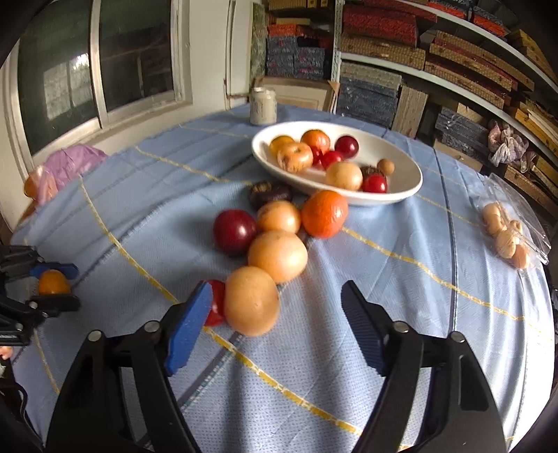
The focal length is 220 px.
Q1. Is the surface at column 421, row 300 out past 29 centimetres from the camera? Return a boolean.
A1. false

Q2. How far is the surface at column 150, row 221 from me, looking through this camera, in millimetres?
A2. ~218 millimetres

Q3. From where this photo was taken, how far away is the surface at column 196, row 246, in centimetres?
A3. ~19.5 centimetres

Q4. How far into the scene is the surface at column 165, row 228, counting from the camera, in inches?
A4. ~8.3 inches

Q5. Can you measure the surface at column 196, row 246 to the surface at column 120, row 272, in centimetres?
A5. ~8.5 centimetres

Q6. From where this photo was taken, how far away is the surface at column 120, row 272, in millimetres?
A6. ~165 millimetres

